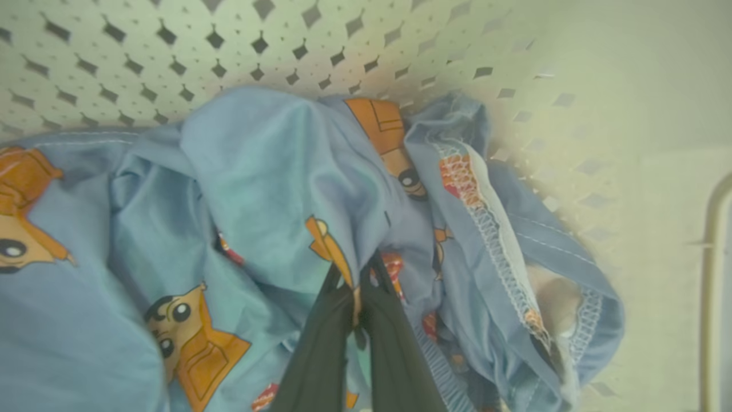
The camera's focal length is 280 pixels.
how far apart the point at <538, 389> and the point at <506, 100>
Measure in cm. Format: JSON
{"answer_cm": 11.5}

I need to know if the point at <538, 389> is closer than 6cm to the camera. Format: JSON
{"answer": false}

The point at <591, 213> and the point at <314, 88>: distance (cm)? Format: JSON
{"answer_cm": 11.5}

Can you tell how far the point at <506, 100> is from the camera (cm)? Format: JSON
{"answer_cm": 10.6}

Camera distance of the point at <591, 213> (cm)? Format: JSON
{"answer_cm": 10.3}

